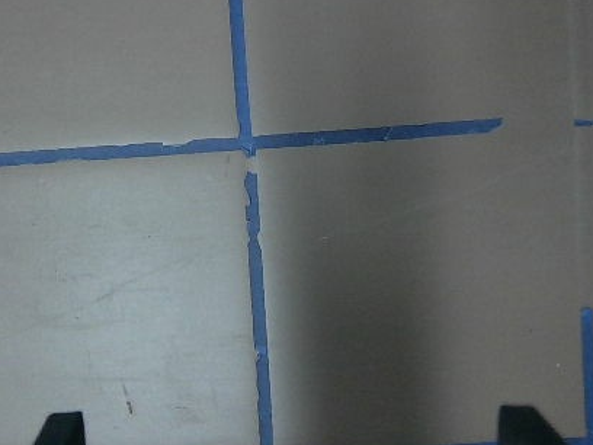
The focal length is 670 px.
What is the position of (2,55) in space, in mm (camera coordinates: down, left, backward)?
(-124, 219, -480)

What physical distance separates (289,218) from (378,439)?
0.18 meters

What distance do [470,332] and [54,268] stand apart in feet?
1.03

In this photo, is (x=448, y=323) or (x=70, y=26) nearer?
(x=70, y=26)

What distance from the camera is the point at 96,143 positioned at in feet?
1.61

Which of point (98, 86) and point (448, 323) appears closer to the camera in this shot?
point (98, 86)

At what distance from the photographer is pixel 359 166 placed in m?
0.50

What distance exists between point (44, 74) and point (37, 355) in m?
0.21

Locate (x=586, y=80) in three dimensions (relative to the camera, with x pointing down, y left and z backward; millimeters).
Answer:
(-103, -208, -503)

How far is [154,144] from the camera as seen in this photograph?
19.40 inches

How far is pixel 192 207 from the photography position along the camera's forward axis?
0.50 metres

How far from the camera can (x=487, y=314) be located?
519 millimetres

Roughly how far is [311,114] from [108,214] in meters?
0.17

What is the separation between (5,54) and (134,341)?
9.30 inches

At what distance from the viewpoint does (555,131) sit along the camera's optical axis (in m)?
0.51

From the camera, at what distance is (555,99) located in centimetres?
50.3

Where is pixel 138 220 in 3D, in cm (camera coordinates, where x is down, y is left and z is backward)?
(-0.1, 11.8, -49.8)

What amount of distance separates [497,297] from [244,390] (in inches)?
7.88

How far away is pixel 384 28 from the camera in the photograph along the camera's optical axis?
49.1cm

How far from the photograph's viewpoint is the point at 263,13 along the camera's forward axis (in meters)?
0.49
